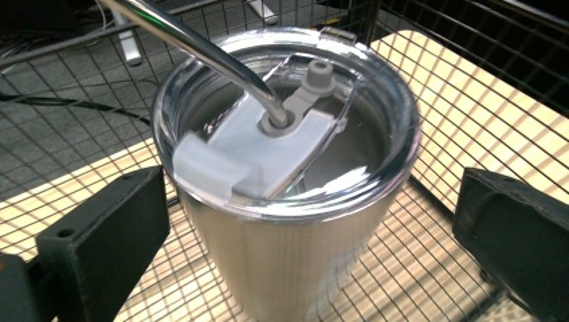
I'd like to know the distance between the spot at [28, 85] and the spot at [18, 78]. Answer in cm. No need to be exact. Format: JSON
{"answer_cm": 8}
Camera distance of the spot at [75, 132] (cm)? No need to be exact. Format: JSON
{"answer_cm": 117}
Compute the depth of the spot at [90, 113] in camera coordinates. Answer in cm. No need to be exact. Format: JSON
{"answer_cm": 121}
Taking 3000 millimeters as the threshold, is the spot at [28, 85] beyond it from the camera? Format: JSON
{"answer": false}
